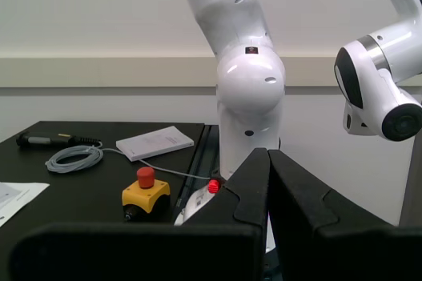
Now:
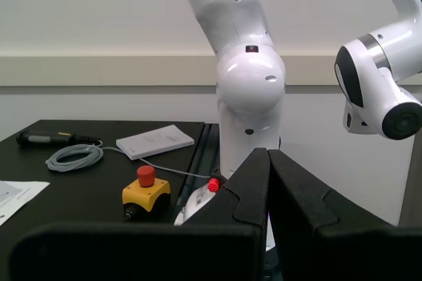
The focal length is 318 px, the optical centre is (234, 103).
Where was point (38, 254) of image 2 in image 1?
on the gripper
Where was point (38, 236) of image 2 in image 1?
on the gripper
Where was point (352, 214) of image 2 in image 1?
on the gripper
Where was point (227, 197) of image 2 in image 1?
on the gripper
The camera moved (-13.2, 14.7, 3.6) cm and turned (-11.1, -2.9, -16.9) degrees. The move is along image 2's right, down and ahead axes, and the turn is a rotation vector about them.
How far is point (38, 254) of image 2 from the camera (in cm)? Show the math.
Match in image 1: it moves with the camera, so can't triangulate
Estimated depth ~ 3.7 cm
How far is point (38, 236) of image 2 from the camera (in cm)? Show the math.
Match in image 1: it moves with the camera, so can't triangulate
Estimated depth ~ 3.6 cm
